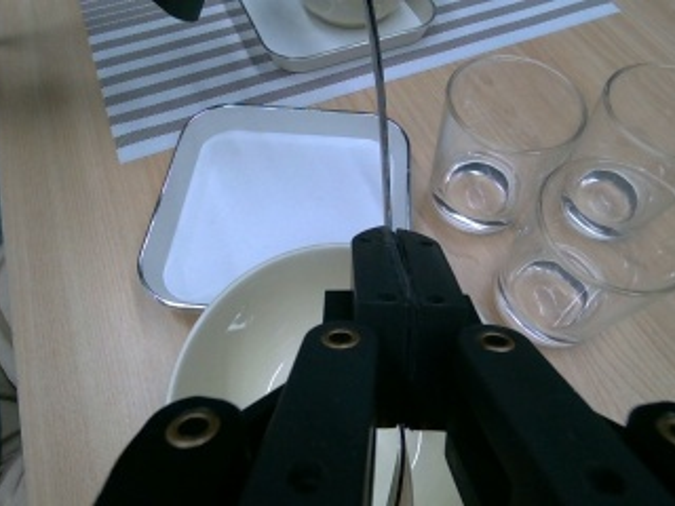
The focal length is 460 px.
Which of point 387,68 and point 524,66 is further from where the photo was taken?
point 387,68

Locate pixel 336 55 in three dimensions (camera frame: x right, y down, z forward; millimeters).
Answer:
(-1, -154, 357)

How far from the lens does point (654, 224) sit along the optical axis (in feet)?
0.708

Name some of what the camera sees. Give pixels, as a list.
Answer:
- fork (382, 127)

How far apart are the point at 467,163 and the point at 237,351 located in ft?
0.488

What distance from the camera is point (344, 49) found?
35.4 cm

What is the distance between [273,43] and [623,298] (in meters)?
0.327

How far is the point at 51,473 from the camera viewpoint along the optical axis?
226 millimetres

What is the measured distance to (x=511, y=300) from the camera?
243 mm

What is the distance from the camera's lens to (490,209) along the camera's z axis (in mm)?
264

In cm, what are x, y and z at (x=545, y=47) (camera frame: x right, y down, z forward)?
(17.7, -17.5, 38.2)

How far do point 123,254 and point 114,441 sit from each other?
0.110 metres

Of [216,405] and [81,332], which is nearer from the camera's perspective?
[216,405]

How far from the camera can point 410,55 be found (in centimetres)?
37.7

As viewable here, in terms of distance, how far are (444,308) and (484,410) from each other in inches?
0.90

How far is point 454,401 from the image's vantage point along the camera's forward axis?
8.0cm

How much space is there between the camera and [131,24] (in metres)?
0.396

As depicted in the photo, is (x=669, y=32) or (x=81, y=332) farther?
(x=669, y=32)
